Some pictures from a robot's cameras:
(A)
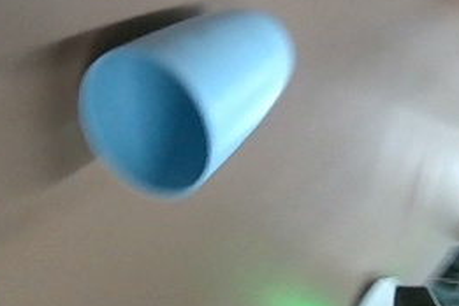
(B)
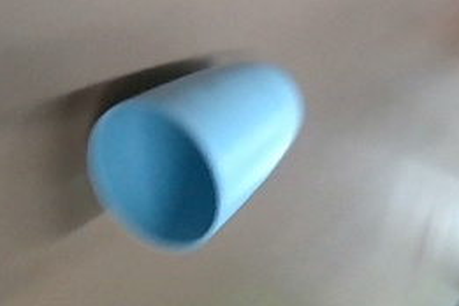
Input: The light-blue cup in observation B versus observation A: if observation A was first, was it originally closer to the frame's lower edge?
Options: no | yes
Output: no
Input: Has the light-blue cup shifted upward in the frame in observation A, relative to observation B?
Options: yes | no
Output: yes
